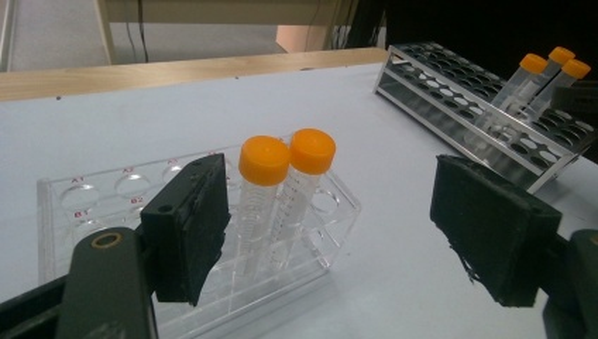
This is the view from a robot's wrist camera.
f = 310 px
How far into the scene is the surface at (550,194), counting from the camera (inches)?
14.3 inches
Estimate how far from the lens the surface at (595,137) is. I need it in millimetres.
320 millimetres
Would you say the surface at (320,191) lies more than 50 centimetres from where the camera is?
Nope
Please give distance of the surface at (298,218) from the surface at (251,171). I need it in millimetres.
52 millimetres
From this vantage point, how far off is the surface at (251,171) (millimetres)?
123 millimetres
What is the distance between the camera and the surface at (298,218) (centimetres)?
16.5 centimetres
